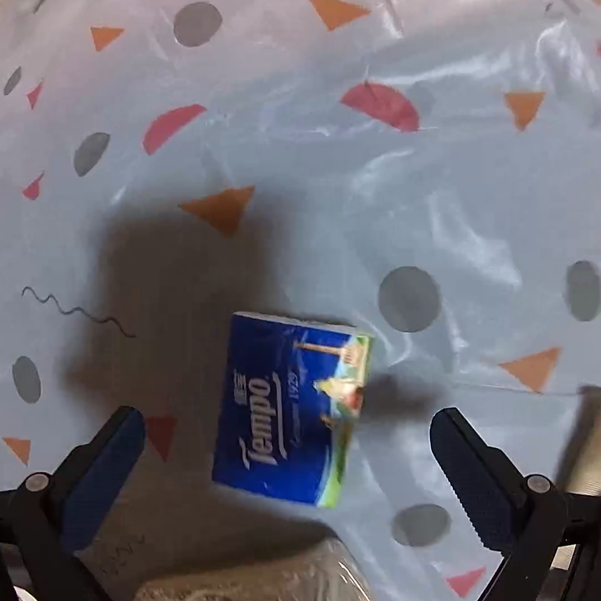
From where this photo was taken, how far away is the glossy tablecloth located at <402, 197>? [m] It's 0.140 m away.
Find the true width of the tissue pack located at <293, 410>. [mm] Looks like 51 mm.
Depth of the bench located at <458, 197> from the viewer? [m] The camera is 0.137 m from the bench located at <458, 197>.
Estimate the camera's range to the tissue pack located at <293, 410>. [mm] It's about 122 mm away.
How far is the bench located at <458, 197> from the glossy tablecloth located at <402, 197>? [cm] Just about 2.7 cm.
